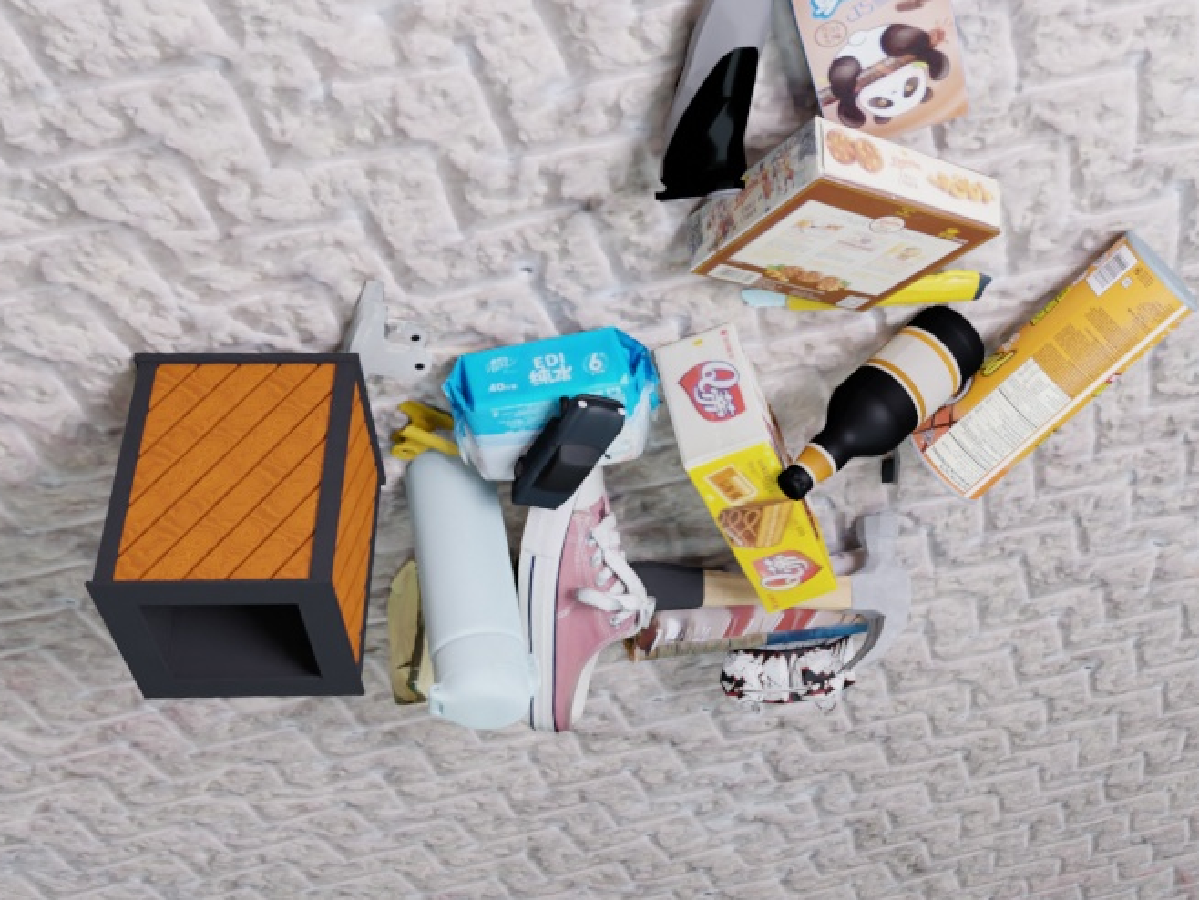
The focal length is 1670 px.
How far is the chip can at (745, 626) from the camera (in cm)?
142.3
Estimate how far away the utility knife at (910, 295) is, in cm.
116.1
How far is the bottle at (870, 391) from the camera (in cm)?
116.4
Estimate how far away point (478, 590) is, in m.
1.14
